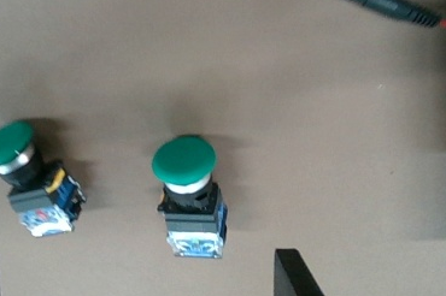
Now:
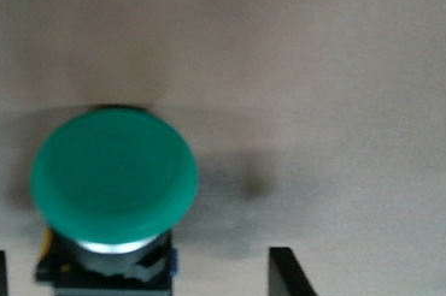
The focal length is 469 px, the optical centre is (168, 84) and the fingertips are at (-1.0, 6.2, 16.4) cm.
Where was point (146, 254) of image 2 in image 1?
[200, 195]
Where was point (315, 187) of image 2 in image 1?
[287, 171]
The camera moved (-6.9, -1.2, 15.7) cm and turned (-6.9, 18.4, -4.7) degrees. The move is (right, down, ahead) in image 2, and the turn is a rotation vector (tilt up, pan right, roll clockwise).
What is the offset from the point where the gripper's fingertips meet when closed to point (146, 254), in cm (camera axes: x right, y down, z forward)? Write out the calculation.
Same point in image 1: (200, 195)
Lens distortion: small
With the camera's turn undone = (200, 195) rotated by (6.9, -18.4, 4.7) degrees = (41, 135)
Shift in y = 135 − 254 = -119 px
Pixels from centre = 135 − 84 = 51 px
Depth = (focal length × move down − pixels from centre × move ahead) ÷ shift = (469 × (-1.2) − 51 × 15.7) ÷ (-119) = (-562.8 − 800.7) ÷ (-119) = -1363.5 ÷ (-119) = 11.5 cm
Right of the camera = (x − centre x) × depth ÷ focal length = (146 − 168) × 11.5 ÷ 469 = -0.5 cm
Down from the camera = (y − centre y) × depth ÷ focal length = (254 − 84) × 11.5 ÷ 469 = 4.2 cm
Offset = (right, down, depth) − fingertips = (-0.5, 4.2, 11.5) − (-1.0, 6.2, 16.4) = (0.5, -2.0, -4.9) cm
If I closed now, would that point be between the fingertips? no
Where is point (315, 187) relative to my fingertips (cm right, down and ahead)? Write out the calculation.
Same point in image 1: (287, 171)
Lens distortion: small
With the camera's turn undone = (287, 171) rotated by (6.9, -18.4, 4.7) degrees = (128, 115)
Shift in x = 128 − 315 = -187 px
Pixels from centre = 128 − 168 = -40 px
Depth = (focal length × move right − pixels from centre × move ahead) ÷ shift = (469 × (-6.9) − (-40) × 15.7) ÷ (-187) = (-3236.1 − (-628)) ÷ (-187) = -2608.1 ÷ (-187) = 13.9 cm
Right of the camera = (x − centre x) × depth ÷ focal length = (315 − 168) × 13.9 ÷ 469 = 4.4 cm
Down from the camera = (y − centre y) × depth ÷ focal length = (187 − 84) × 13.9 ÷ 469 = 3.1 cm
Offset = (right, down, depth) − fingertips = (4.4, 3.1, 13.9) − (-1.0, 6.2, 16.4) = (5.4, -3.1, -2.5) cm
If I closed now, would that point be between the fingertips? no
